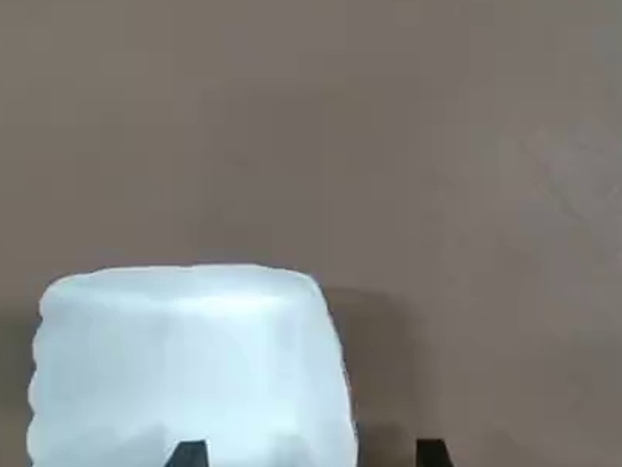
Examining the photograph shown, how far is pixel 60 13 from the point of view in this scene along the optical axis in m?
0.211

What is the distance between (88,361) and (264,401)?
48mm

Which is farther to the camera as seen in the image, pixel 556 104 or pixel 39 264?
pixel 39 264

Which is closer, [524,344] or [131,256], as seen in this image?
[524,344]

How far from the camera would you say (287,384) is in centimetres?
16.3

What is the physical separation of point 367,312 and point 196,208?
0.066 m

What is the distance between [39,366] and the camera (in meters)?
0.163

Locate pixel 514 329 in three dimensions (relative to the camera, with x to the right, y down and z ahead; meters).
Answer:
(0.064, 0.030, 0.182)

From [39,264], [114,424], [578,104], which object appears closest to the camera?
[114,424]

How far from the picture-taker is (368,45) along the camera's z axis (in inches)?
7.64

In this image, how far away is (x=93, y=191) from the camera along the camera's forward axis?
0.206 meters

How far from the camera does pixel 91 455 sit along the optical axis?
16.2 cm

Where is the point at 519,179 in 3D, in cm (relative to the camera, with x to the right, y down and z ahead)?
(6.6, -1.7, 18.4)

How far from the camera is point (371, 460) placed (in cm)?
18.7

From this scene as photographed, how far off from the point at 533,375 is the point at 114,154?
0.507 feet

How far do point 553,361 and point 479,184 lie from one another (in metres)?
0.060

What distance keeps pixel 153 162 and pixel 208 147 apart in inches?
0.77

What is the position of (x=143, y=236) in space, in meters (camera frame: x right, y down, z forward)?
(-0.055, 0.001, 0.203)

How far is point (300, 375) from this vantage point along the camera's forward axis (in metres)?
0.163

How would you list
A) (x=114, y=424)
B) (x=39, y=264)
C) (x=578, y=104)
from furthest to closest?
(x=39, y=264), (x=578, y=104), (x=114, y=424)

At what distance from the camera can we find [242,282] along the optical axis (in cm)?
16.3

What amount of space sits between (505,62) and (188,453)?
0.147 metres

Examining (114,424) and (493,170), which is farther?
(493,170)
